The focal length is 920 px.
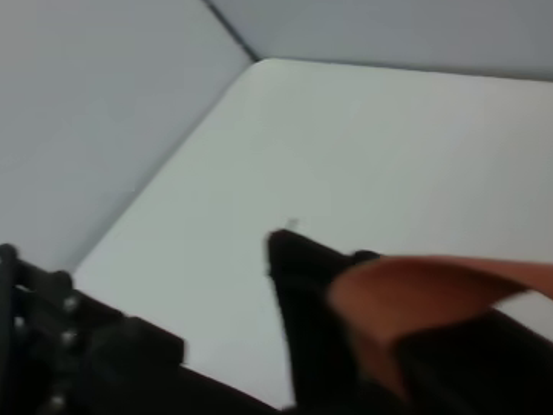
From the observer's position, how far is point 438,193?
1.817ft

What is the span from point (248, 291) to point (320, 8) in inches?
8.66

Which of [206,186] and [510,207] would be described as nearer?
[510,207]

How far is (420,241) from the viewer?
53.6 cm

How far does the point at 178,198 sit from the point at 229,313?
0.165 m

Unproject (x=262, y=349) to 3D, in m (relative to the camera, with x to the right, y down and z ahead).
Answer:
(-0.008, 0.085, 0.557)

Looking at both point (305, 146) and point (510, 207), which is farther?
point (305, 146)

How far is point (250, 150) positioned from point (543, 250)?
297mm

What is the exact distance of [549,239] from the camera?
478mm

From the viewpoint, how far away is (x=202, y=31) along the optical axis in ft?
2.636

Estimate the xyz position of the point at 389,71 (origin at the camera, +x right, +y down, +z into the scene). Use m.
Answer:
(0.082, -0.099, 0.675)

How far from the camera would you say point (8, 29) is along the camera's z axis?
711mm

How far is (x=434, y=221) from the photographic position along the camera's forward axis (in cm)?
53.9

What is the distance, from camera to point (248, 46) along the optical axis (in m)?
0.815

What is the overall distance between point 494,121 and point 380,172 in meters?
0.079

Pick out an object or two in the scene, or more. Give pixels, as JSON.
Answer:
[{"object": "orange strap", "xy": [478, 290]}, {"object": "bag", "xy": [478, 414]}]

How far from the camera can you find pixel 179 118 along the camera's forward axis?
2.658 feet

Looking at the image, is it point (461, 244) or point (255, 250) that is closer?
point (461, 244)
